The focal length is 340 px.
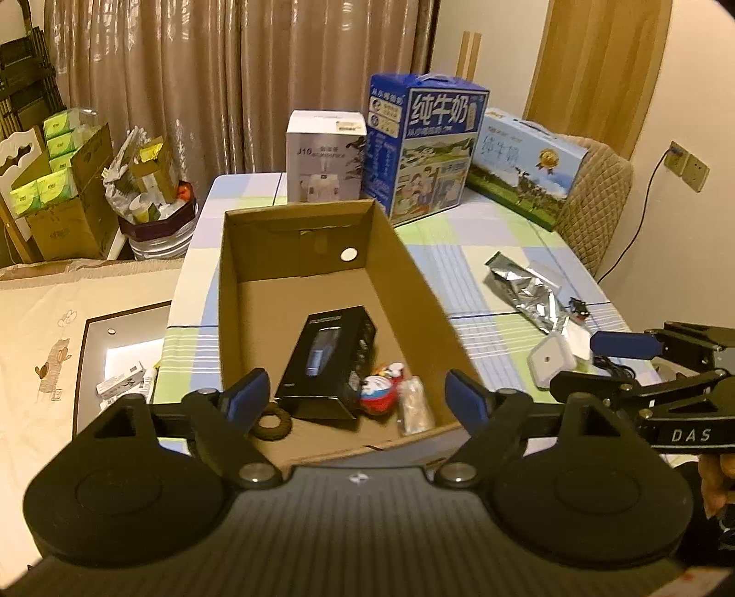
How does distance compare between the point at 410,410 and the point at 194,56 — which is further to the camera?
the point at 194,56

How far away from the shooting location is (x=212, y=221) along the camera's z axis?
24.35 inches

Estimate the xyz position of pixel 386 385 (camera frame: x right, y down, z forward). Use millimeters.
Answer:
(29, 102, 361)

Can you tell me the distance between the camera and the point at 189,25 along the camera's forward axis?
1.010m

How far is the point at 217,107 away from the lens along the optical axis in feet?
4.340

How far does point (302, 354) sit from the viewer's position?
37.8 centimetres

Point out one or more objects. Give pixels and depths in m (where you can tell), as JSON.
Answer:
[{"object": "cardboard box", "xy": [416, 294], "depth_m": 0.384}, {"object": "white rounded-corner case", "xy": [551, 360], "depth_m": 0.408}, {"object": "dark ring", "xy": [272, 425]}, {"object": "black retail carton", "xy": [324, 363], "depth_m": 0.351}]

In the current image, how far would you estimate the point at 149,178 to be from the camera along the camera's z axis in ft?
3.037

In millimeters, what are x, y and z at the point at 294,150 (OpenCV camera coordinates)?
(-110, -236, 540)

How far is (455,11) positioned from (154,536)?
151.3 cm

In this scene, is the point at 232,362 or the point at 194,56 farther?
the point at 194,56

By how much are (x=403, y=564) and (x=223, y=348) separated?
0.277 m

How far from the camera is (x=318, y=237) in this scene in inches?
19.17

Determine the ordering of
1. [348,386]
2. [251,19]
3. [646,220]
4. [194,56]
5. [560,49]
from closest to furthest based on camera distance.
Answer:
[348,386] → [560,49] → [646,220] → [251,19] → [194,56]

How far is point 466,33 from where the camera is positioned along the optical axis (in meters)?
0.907

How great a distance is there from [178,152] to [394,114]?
1398 millimetres

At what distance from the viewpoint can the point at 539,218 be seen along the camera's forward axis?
724 mm

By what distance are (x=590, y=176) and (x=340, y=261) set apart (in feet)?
2.750
